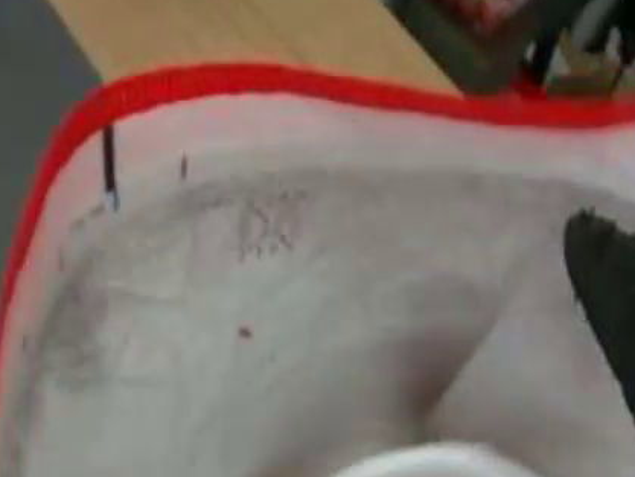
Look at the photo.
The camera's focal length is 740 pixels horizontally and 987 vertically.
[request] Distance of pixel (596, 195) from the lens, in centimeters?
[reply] Around 18.4cm
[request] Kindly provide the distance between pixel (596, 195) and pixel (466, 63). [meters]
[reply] Around 0.721m
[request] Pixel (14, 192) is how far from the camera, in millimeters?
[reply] Around 461mm
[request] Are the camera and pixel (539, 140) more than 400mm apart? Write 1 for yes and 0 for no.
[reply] 0
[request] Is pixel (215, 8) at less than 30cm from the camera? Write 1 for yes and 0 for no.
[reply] 0
